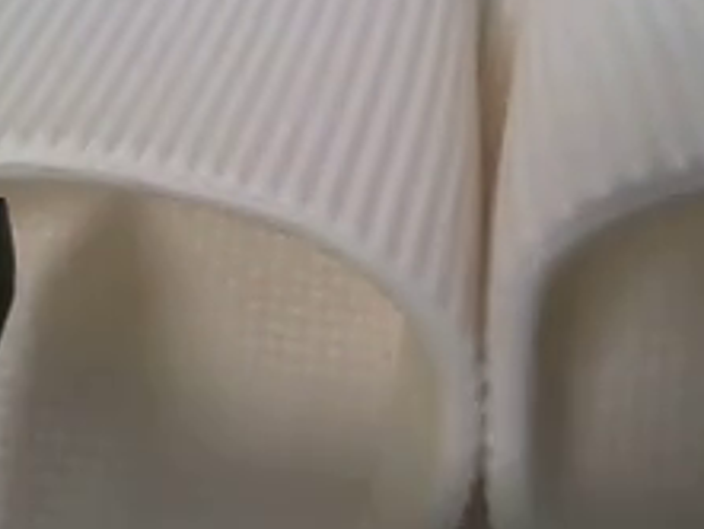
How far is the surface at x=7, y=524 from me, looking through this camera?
5.7 in
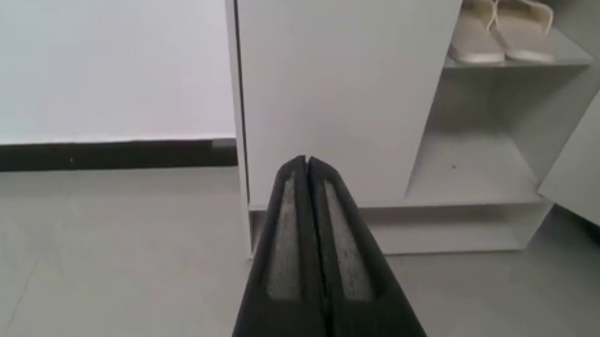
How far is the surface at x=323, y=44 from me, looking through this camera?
20.1 in
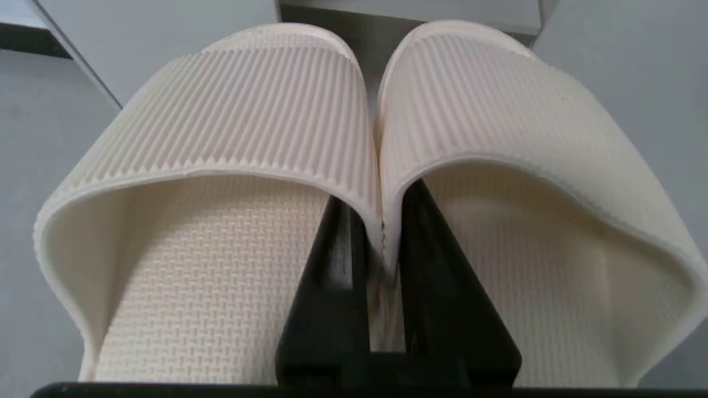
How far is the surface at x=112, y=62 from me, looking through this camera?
15.8 in
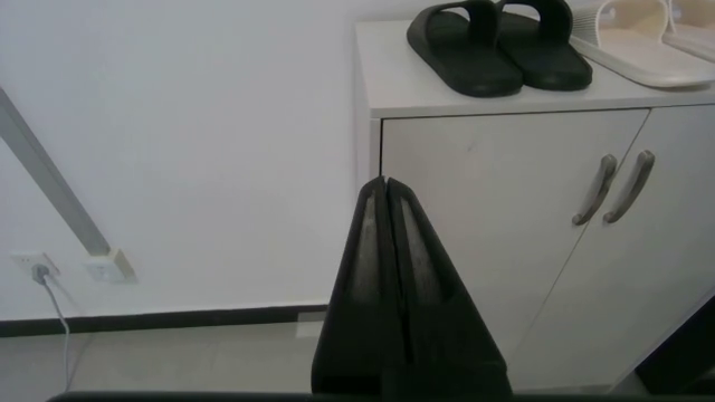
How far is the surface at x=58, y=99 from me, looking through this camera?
23.6 in
